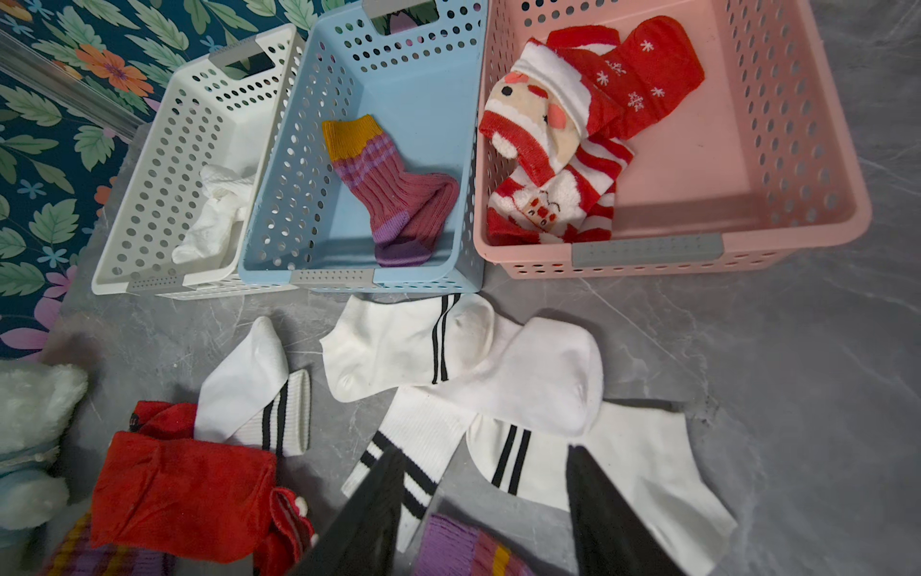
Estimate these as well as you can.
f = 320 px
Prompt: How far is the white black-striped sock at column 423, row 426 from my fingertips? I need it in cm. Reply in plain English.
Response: The white black-striped sock at column 423, row 426 sits 20.1 cm from the gripper's fingertips.

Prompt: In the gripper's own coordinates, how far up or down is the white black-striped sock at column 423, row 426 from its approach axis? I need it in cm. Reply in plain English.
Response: In the gripper's frame, the vertical correction needed to align with the white black-striped sock at column 423, row 426 is 14.3 cm down.

